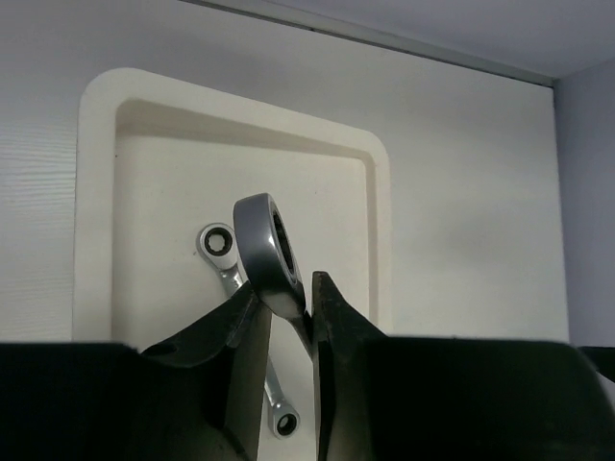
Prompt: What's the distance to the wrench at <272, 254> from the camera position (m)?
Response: Seen from the camera, the wrench at <272, 254> lies at a depth of 0.102 metres.

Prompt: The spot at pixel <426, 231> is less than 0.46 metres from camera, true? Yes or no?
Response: No.

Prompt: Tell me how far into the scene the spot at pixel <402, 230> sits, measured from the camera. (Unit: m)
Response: The spot at pixel <402, 230> appears at a camera distance of 0.605 metres.

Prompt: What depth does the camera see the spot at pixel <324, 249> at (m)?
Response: Seen from the camera, the spot at pixel <324, 249> lies at a depth of 0.251 metres.

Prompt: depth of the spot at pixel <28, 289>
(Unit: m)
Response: From the lens, the spot at pixel <28, 289> is about 0.367 metres away.

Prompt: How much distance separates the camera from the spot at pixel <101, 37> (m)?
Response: The scene depth at the spot at pixel <101, 37> is 0.407 metres.

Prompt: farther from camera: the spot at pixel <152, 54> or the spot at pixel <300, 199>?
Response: Seen from the camera, of the spot at pixel <152, 54> and the spot at pixel <300, 199> the further one is the spot at pixel <152, 54>.

